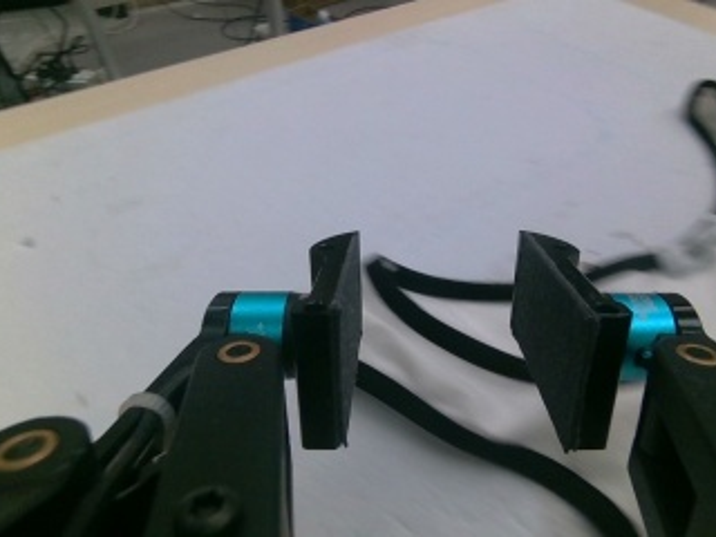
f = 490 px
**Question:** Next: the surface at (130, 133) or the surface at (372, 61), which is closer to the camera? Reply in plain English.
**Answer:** Between the surface at (130, 133) and the surface at (372, 61), the one more in the foreground is the surface at (130, 133).

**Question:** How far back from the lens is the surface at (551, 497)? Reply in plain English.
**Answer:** The surface at (551, 497) has a depth from the camera of 15.3 cm.

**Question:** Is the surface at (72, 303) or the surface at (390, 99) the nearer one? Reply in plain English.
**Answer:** Of the surface at (72, 303) and the surface at (390, 99), the camera is closer to the surface at (72, 303).

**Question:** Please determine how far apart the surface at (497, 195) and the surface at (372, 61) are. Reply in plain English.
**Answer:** The vector from the surface at (497, 195) to the surface at (372, 61) has a length of 17.2 cm.

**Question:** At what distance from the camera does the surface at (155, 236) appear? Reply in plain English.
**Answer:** The range from the camera to the surface at (155, 236) is 24.3 cm.

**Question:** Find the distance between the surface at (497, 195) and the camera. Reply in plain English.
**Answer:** The camera is separated from the surface at (497, 195) by 25.5 cm.

